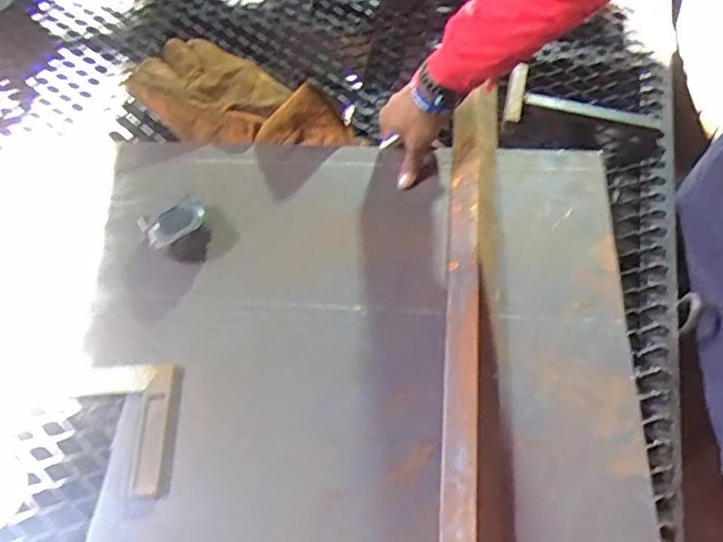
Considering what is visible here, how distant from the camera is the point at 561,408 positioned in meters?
0.583

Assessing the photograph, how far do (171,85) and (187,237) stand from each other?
25.5 cm

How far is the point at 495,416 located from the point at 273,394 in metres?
0.224

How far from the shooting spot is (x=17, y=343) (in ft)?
3.400

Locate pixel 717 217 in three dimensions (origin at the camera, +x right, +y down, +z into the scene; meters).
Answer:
(0.376, -0.056, 0.628)

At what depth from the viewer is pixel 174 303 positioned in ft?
2.182

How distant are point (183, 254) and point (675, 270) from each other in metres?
0.561

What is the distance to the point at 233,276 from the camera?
2.243 feet

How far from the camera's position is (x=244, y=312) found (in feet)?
2.156

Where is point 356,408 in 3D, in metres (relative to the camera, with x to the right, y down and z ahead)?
(-0.005, 0.138, 0.599)

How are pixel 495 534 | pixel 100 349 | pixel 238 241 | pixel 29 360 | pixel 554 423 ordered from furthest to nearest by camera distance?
pixel 29 360, pixel 238 241, pixel 100 349, pixel 554 423, pixel 495 534

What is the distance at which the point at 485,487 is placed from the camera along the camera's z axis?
0.515 metres

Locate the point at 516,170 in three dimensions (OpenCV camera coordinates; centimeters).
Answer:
(18.8, -12.2, 71.9)

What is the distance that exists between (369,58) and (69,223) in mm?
557

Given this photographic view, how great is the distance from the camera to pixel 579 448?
56.3cm

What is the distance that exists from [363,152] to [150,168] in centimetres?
26.9

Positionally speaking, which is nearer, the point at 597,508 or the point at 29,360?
the point at 597,508

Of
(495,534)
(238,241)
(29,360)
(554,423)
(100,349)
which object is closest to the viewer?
(495,534)

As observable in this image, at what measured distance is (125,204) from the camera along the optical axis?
0.731m

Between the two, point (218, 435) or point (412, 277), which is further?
point (412, 277)

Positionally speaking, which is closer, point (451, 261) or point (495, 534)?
point (495, 534)

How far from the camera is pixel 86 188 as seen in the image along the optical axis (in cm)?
95.3

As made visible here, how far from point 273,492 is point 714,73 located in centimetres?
86.9
